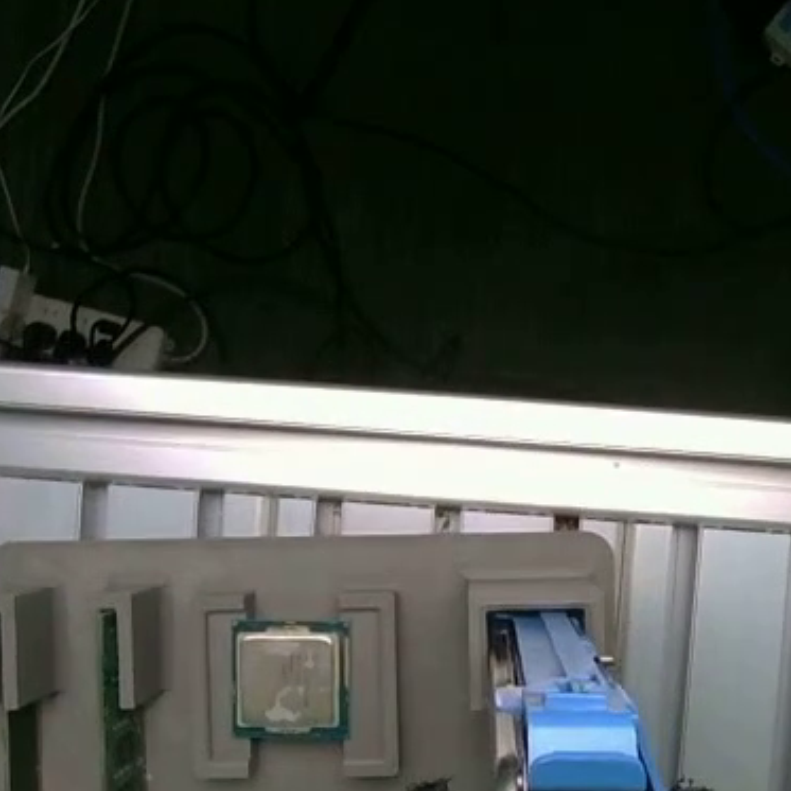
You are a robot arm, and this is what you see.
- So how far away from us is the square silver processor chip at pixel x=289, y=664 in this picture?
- Roughly 260 millimeters.
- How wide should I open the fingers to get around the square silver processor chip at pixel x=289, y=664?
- The square silver processor chip at pixel x=289, y=664: about 34 millimeters.
